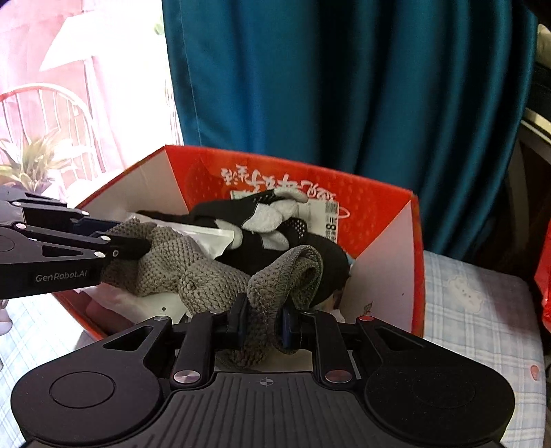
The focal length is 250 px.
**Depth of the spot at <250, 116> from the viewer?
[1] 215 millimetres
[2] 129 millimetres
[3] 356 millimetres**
3

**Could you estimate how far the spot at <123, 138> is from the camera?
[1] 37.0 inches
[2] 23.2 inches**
2

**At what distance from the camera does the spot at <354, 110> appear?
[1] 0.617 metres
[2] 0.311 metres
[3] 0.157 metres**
2

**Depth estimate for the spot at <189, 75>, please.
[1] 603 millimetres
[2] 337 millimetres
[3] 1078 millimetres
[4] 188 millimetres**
2

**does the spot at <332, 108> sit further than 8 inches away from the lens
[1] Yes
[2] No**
1

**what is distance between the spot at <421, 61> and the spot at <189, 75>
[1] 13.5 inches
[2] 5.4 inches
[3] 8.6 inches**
1

